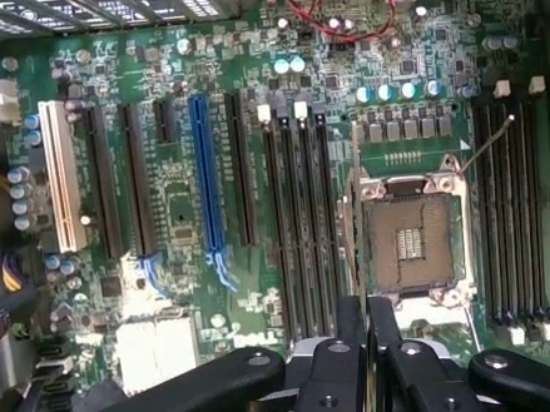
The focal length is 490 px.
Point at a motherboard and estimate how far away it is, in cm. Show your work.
Pixel: (221, 177)
Endpoints: (11, 195), (549, 158)
Size in pixels = √((549 - 11)² + (195 - 158)²) = 539 px
Physical size ≈ 32.0 cm
Distance = focal length · physical size / size in pixels = 490 · 32.0 / 539 = 29.1 cm
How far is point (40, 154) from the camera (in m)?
0.286
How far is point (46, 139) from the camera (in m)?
0.274
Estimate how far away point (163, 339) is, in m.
0.299
